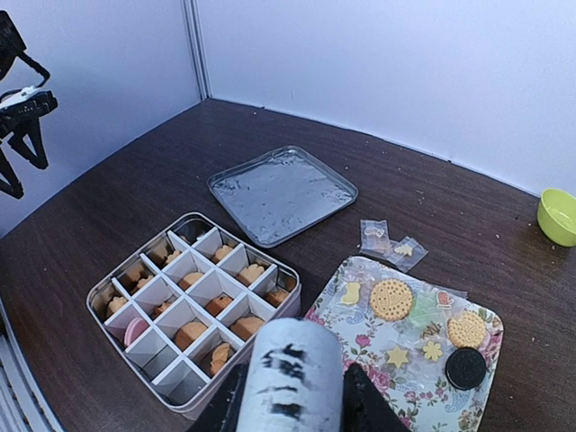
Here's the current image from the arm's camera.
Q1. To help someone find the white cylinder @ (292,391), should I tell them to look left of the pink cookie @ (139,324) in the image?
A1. no

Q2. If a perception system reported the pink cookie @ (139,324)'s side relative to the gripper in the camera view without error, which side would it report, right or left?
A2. left

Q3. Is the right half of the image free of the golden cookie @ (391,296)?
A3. no

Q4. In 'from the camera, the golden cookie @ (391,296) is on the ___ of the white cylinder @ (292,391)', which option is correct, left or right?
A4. right

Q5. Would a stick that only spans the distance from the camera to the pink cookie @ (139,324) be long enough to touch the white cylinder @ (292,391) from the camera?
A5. yes

